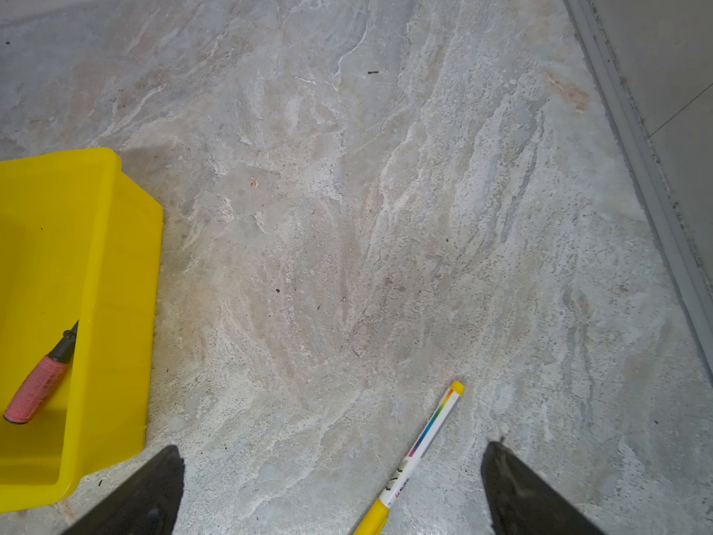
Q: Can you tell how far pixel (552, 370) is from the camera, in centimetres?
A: 23.8 centimeters
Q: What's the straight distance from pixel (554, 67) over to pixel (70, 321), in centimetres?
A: 52.4 centimeters
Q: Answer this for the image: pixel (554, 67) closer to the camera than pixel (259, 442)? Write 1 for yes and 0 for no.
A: 0
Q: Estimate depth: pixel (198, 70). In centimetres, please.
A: 35.1 centimeters
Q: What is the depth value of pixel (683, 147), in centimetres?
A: 31.0 centimeters
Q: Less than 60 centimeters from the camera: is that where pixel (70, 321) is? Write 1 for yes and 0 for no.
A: 1
